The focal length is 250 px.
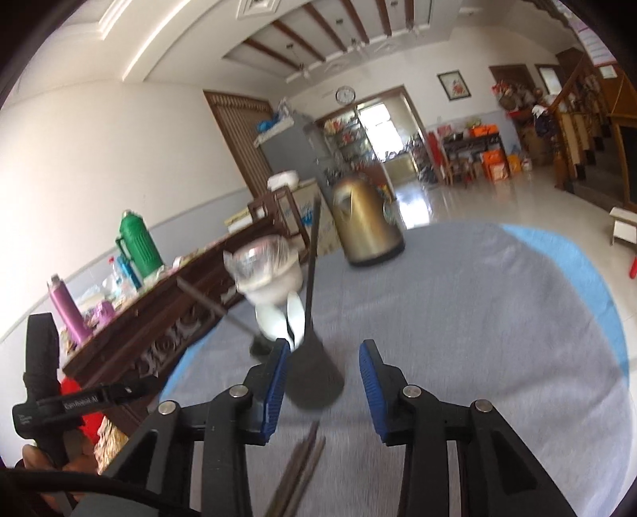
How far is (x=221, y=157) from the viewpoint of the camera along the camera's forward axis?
2.199m

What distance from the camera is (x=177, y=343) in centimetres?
57.5

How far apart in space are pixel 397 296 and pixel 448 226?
0.322 meters

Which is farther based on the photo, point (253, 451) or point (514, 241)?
point (514, 241)

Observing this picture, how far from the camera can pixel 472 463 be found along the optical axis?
0.153 ft

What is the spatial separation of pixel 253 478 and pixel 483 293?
394 millimetres

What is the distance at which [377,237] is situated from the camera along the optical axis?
53.9cm

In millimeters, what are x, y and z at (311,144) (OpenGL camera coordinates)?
(-136, 1673, -2680)

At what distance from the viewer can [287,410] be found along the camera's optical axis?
286 mm

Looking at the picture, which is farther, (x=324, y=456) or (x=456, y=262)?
(x=456, y=262)

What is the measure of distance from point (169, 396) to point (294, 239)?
145.0cm

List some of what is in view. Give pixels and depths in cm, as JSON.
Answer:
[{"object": "holder", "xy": [314, 377], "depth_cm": 25.3}, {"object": "dark carved sideboard", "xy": [159, 318], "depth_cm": 53.3}]

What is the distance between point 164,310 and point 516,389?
72.4 centimetres

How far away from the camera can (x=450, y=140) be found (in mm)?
3034

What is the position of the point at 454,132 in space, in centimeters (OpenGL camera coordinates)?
(222.5, 248.8, -313.0)

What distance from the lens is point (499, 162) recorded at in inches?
108.97

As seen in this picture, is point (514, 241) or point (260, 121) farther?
point (260, 121)

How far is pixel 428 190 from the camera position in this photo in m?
3.841
